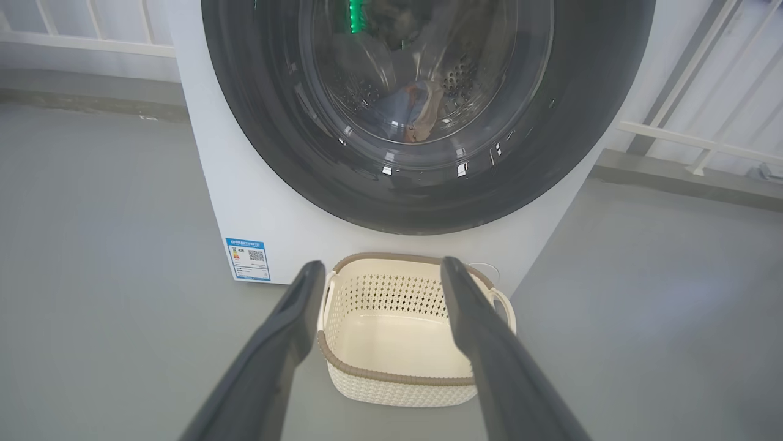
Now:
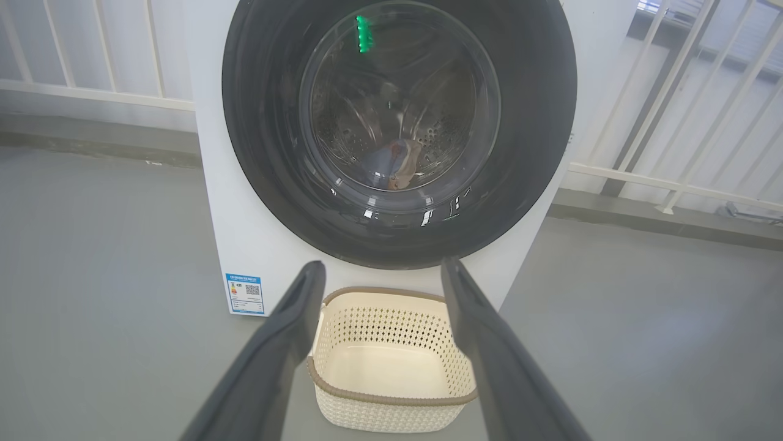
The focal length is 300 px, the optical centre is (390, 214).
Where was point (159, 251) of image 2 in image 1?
[158, 213]
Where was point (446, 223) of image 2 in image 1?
[474, 181]
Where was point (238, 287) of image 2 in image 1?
[240, 252]
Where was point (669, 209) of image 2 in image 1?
[700, 170]
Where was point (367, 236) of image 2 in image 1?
[381, 197]
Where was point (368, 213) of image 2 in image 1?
[386, 169]
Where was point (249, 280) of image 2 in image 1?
[252, 245]
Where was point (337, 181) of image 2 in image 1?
[347, 130]
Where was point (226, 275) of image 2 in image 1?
[226, 240]
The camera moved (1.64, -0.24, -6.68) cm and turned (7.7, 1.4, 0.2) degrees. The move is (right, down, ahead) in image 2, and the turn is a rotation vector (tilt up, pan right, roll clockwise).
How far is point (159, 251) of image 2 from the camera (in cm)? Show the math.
Same point in image 1: (158, 213)
Lens distortion: small
Without the rotation = (158, 213) rotated by (-7.7, -1.4, -0.2) degrees = (144, 255)
Shift in x = 144 − 159 = -15 px
Pixels from centre = 144 − 390 = -246 px
Depth = (focal length × move right − pixels from centre × move ahead) ÷ shift = (300 × 1.64 − (-246) × (-6.68)) ÷ (-15) = (492 − 1643.28) ÷ (-15) = -1151.28 ÷ (-15) = 76.8 cm
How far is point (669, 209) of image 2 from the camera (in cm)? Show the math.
Same point in image 1: (700, 170)
Lens distortion: too large to triangulate
Depth ≈ 147.4 cm
